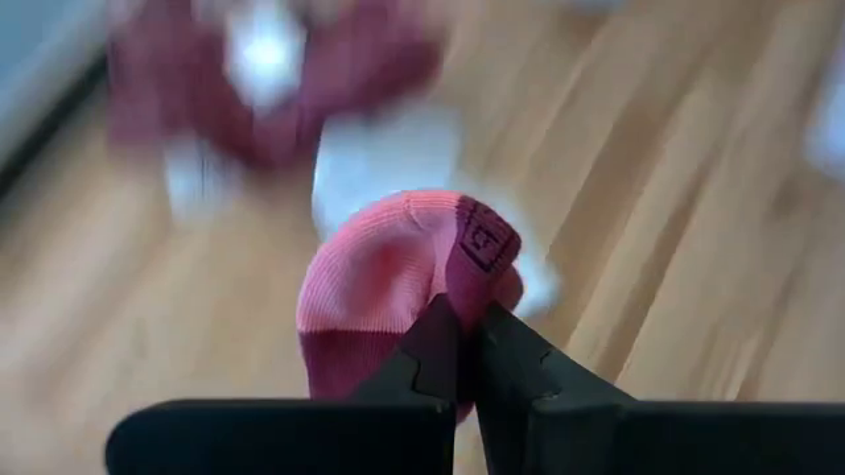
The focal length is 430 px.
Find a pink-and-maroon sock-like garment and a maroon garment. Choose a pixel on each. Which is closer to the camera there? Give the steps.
Pink-and-maroon sock-like garment: pixel (427, 244), depth ≈ 10.7 cm
Maroon garment: pixel (374, 53), depth ≈ 24.2 cm
Comparison: 10.7 < 24.2
Closer: pink-and-maroon sock-like garment
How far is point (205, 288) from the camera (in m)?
0.276
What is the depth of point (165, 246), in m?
0.275
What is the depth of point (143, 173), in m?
0.277
